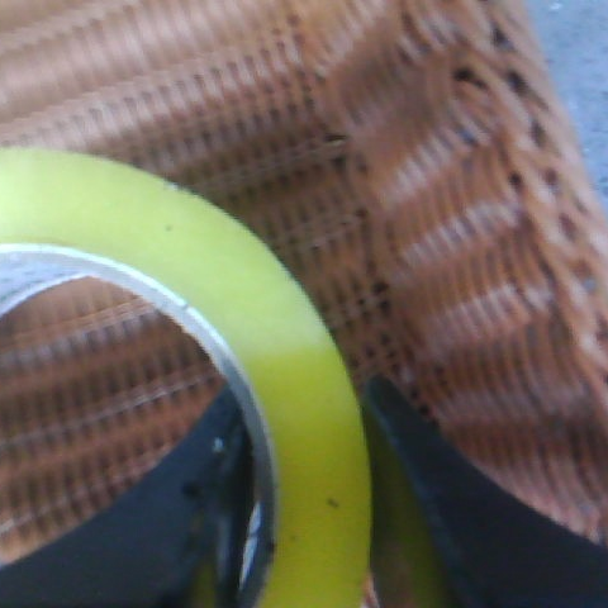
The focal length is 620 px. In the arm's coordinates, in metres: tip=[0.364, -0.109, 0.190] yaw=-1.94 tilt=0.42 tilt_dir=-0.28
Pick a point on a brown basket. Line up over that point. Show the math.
Brown basket: pixel (388, 138)
Going straight down, the gripper lands at: (304, 456)
Error right in the picture: about 0.020 m
Error up in the picture: about 0.073 m
Picture right, in the arm's axes = (cos(yaw), sin(yaw)) = (cos(-1.94), sin(-1.94)) = (-0.361, -0.933)
Picture up, in the arm's axes = (-sin(yaw), cos(yaw)) = (0.933, -0.361)
Move = error right * picture right + error up * picture up = 0.020 * (-0.361, -0.933) + 0.073 * (0.933, -0.361) = (0.061, -0.045) m
Target = tip + move = (0.364, -0.109) + (0.061, -0.045) = (0.425, -0.154) m
Distance to move = sqrt(0.061^2 + (-0.045)^2) = 0.076 m
Lined up already (within 0.02 m)? 0.076 >= 0.02, so no
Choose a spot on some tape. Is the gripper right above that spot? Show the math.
Tape: pixel (5, 224)
Going straight down, the gripper lands at: (304, 456)
Error right in the picture: about -0.046 m
Error up in the picture: about 0.038 m
Picture right, in the arm's axes = (cos(yaw), sin(yaw)) = (cos(-1.94), sin(-1.94)) = (-0.361, -0.933)
Picture up, in the arm's axes = (-sin(yaw), cos(yaw)) = (0.933, -0.361)
Move = error right * picture right + error up * picture up = -0.046 * (-0.361, -0.933) + 0.038 * (0.933, -0.361) = (0.052, 0.029) m
Target = tip + move = (0.364, -0.109) + (0.052, 0.029) = (0.416, -0.080) m
Distance to move = sqrt(0.052^2 + 0.029^2) = 0.060 m
Lined up (within 0.02 m)? 0.060 >= 0.02, so no
